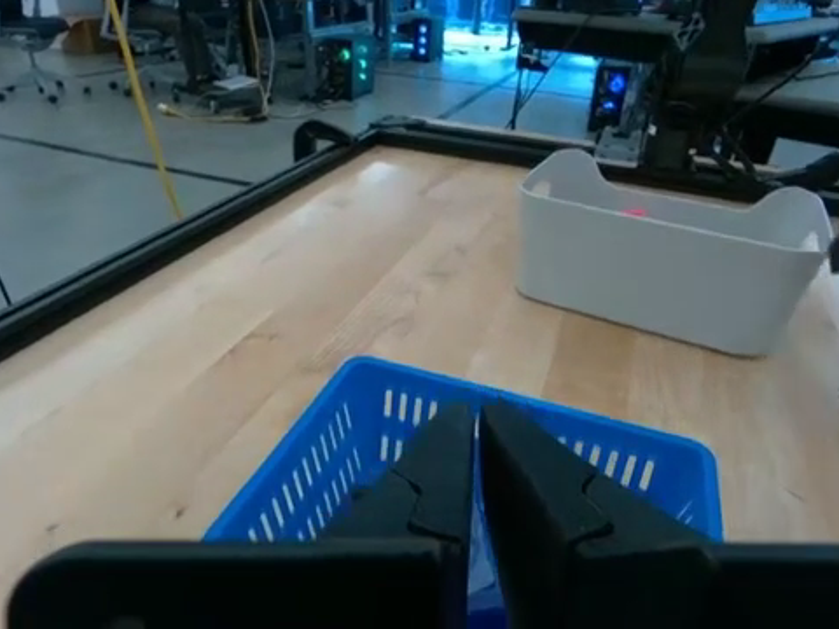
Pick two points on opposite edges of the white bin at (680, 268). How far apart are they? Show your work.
Actual span ≈ 18.2 cm
Edges: (519, 227), (812, 279)
Apparent span = √((812 - 519)² + (279 - 227)²) = 298 px
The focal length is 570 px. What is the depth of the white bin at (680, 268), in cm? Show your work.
Distance = focal length × actual span / apparent span = 570 × 18.2 / 298 = 34.8 cm
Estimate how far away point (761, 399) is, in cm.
34.5
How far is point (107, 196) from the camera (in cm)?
263.1
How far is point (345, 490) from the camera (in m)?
0.258
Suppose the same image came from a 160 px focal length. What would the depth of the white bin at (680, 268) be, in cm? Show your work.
Distance = focal length × actual span / apparent span = 160 × 18.2 / 298 = 9.8 cm
